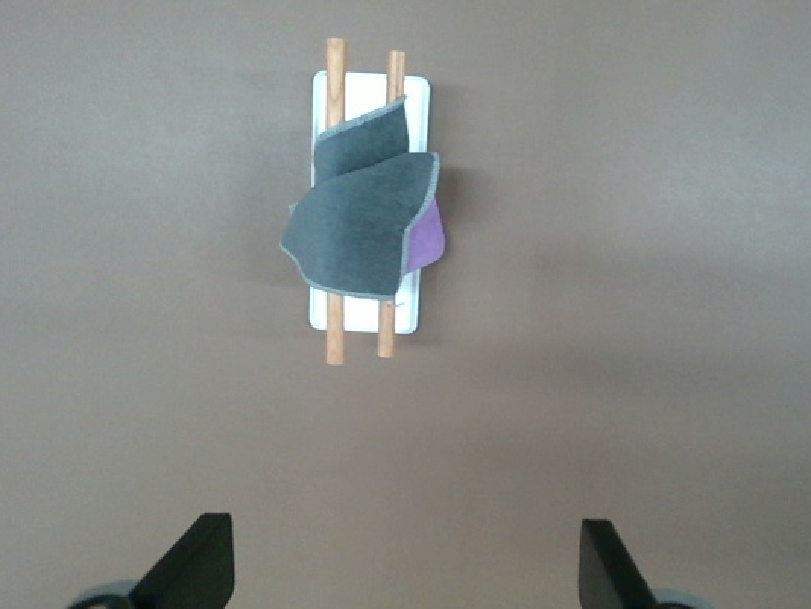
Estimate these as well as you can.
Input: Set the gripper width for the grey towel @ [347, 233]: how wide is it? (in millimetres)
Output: About 84 millimetres.
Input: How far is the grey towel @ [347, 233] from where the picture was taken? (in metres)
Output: About 0.438 metres.
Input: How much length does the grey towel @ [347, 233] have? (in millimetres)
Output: About 151 millimetres.
